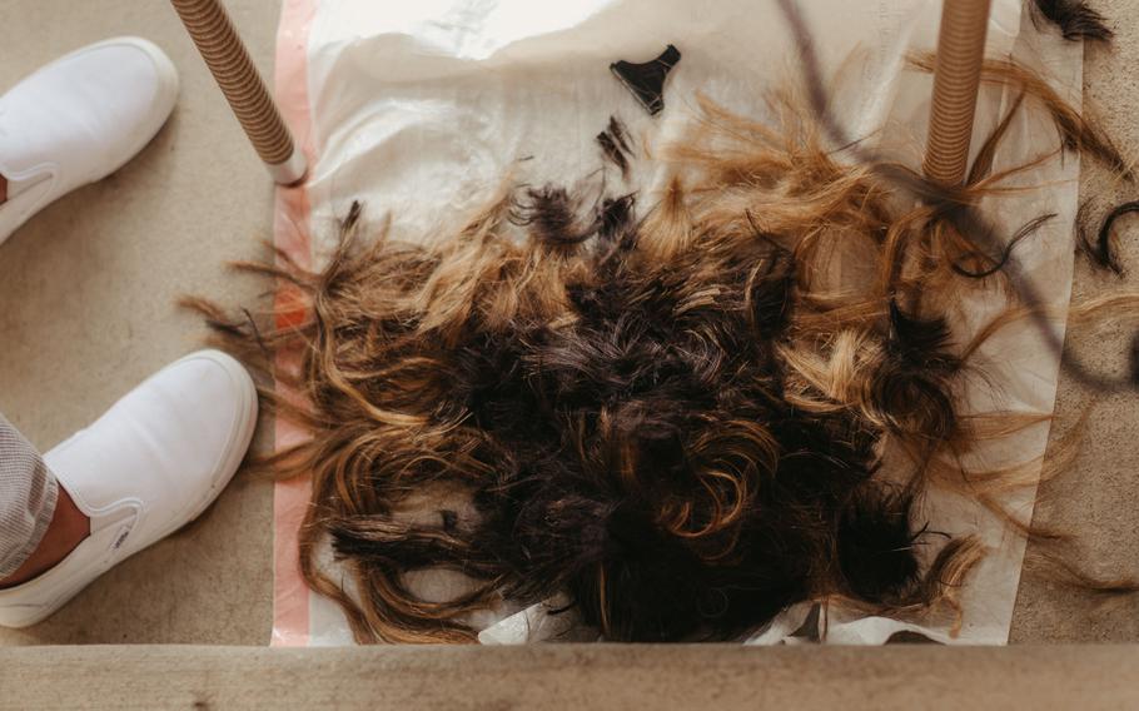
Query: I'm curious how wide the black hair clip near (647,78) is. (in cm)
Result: 4.9 centimetres
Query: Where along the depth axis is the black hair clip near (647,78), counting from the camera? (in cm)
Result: 117.1 centimetres
